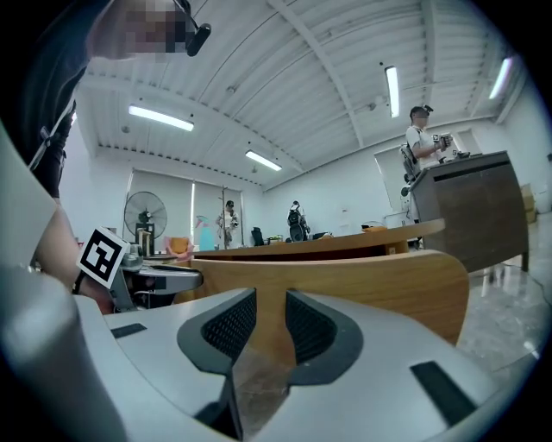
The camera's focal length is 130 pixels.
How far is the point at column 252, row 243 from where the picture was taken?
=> 433 cm
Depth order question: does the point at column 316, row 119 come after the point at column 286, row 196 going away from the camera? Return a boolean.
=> false
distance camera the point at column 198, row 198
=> 341 cm
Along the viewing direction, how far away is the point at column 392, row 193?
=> 241 cm
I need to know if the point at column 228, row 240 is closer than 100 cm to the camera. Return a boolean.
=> false
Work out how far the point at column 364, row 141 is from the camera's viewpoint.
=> 266 cm
